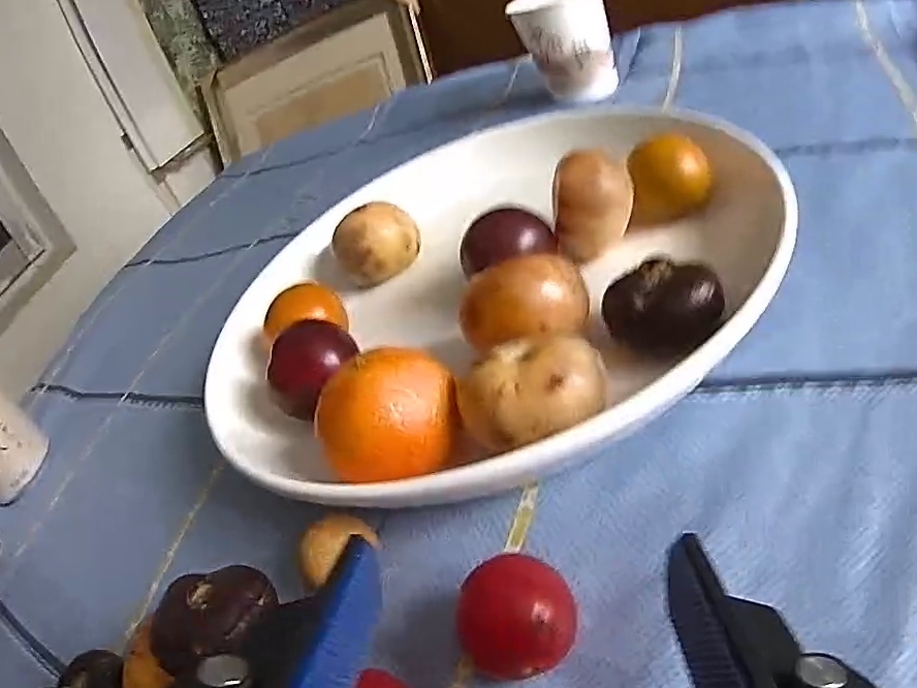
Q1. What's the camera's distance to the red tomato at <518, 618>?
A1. 14.7 centimetres

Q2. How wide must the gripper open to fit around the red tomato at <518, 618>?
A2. 3.0 centimetres

